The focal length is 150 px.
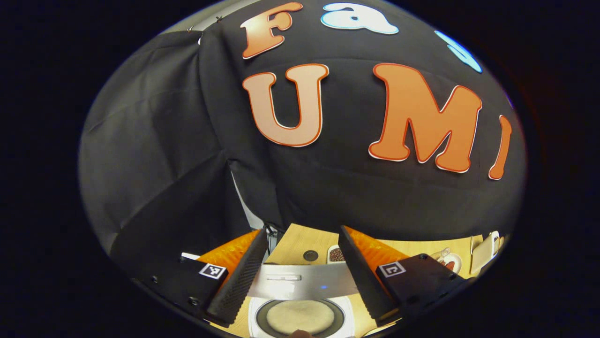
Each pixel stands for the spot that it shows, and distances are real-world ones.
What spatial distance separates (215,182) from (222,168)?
0.093 m

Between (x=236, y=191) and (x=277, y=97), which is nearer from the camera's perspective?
(x=277, y=97)

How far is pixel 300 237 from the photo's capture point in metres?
0.567

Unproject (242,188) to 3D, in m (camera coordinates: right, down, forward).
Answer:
(-0.328, 0.113, 0.815)

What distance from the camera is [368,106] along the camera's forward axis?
32.8cm

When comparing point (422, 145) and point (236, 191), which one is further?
point (236, 191)

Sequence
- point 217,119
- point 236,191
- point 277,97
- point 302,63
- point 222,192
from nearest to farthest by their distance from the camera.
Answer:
point 302,63 → point 277,97 → point 217,119 → point 222,192 → point 236,191

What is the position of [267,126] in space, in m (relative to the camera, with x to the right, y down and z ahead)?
(-0.120, -0.190, 0.536)

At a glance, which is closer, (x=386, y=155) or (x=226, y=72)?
(x=386, y=155)

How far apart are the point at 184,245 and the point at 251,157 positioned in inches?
23.16

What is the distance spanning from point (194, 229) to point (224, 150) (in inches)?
18.47

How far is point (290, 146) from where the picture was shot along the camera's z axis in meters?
0.534

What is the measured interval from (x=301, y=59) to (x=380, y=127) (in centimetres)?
32.3

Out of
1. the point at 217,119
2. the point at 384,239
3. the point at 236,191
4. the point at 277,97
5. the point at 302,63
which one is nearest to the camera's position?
the point at 302,63

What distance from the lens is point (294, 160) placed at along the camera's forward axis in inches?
21.78

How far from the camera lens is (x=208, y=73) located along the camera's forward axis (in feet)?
1.563

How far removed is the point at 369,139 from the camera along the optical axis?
0.374m

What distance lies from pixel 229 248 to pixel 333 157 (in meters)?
0.420

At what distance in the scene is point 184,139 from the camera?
1.549 feet

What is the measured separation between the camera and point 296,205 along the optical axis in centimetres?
68.9

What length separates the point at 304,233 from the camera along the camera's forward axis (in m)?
0.587

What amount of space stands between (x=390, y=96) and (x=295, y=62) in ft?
0.968

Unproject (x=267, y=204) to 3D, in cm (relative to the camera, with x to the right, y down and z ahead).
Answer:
(-18.7, 22.9, 85.2)
